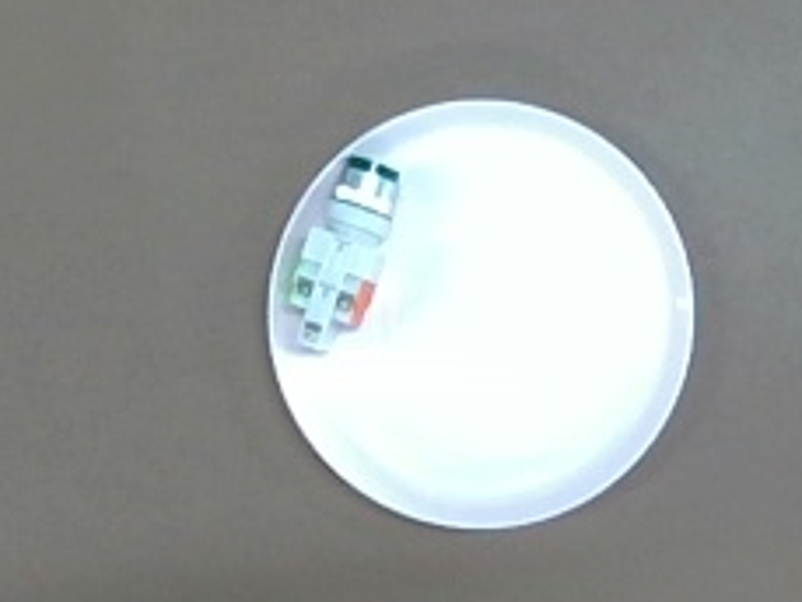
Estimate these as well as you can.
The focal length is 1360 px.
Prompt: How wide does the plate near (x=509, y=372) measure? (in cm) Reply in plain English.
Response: About 18.4 centimeters.

